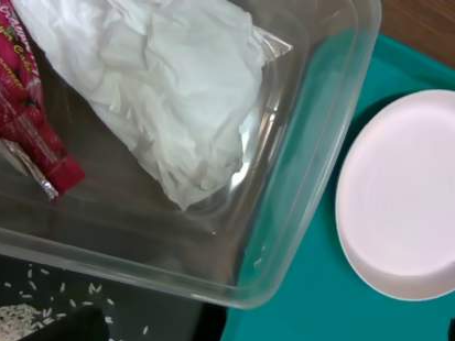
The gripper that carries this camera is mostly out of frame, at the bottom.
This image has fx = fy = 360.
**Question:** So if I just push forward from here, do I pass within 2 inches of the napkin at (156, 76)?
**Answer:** no

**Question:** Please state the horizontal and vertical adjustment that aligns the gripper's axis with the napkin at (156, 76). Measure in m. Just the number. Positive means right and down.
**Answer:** -0.074, -0.044

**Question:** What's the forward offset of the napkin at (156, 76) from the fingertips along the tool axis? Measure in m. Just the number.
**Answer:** 0.156

